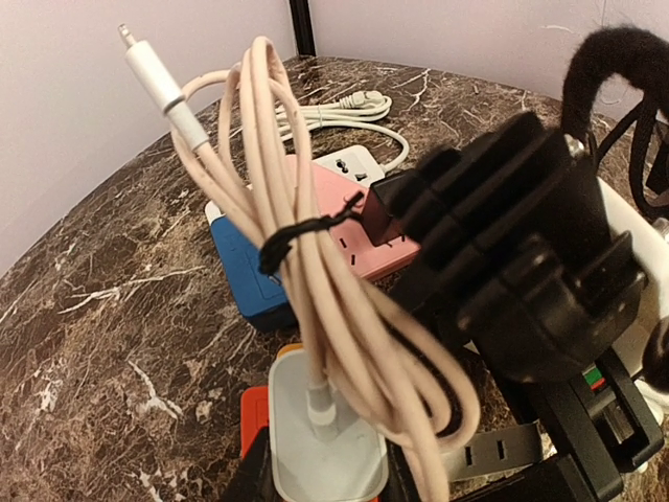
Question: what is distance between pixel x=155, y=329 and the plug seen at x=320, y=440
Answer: about 23.6 centimeters

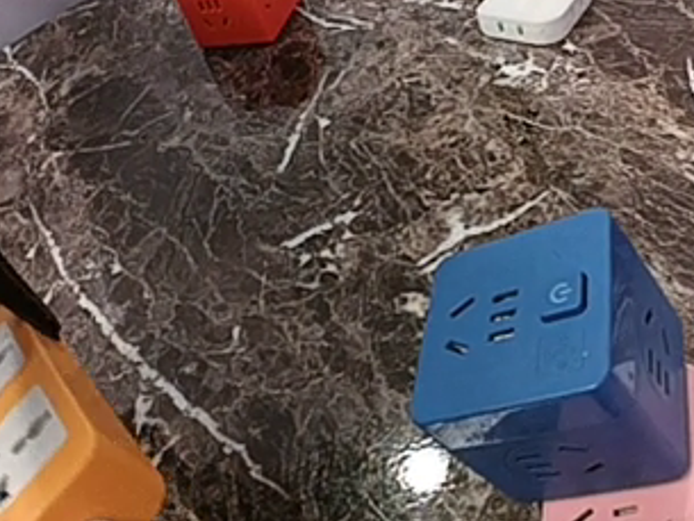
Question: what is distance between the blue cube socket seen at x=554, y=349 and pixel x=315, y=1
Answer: about 40.4 centimeters

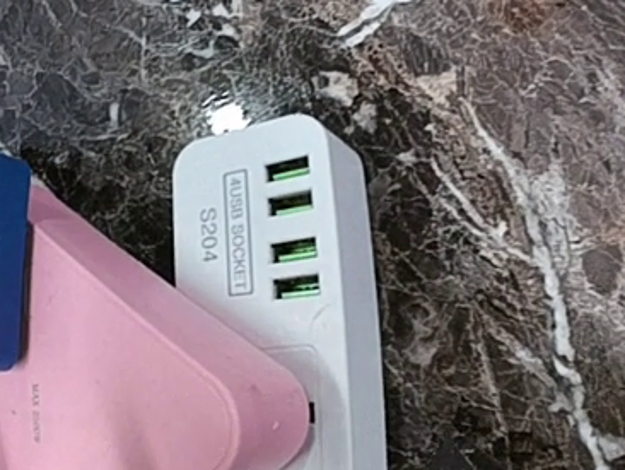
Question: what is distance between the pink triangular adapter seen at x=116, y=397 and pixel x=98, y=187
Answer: about 9.7 centimeters

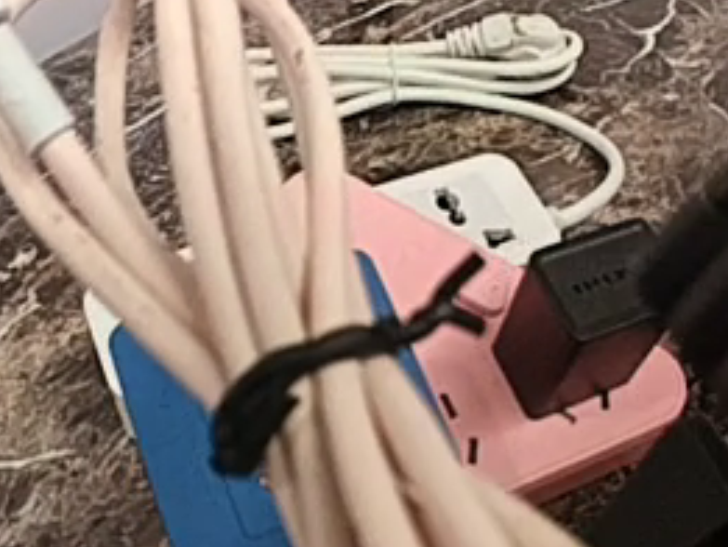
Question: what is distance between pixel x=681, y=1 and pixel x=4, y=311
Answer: about 42.9 centimeters

